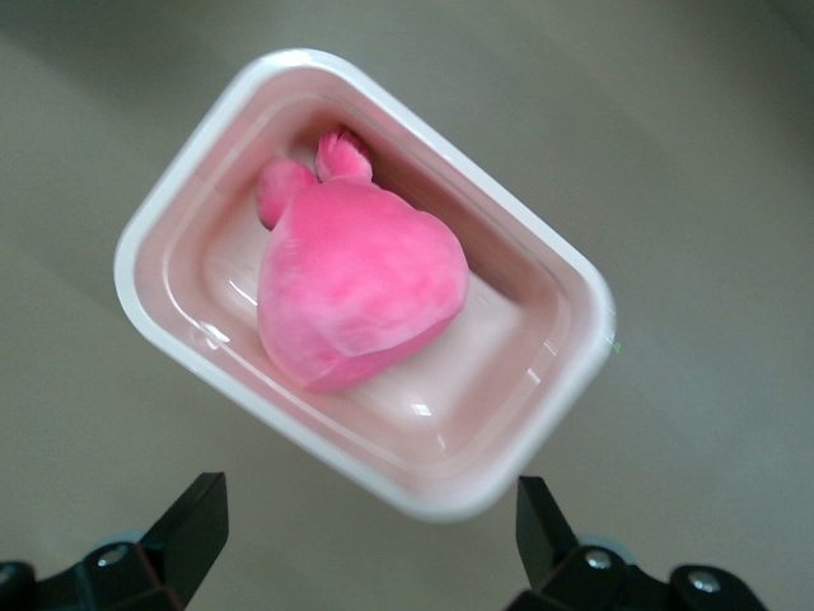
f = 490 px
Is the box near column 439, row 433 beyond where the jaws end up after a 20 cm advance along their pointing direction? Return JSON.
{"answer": true}
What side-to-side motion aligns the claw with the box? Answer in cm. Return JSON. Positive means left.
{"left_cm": -4.5}
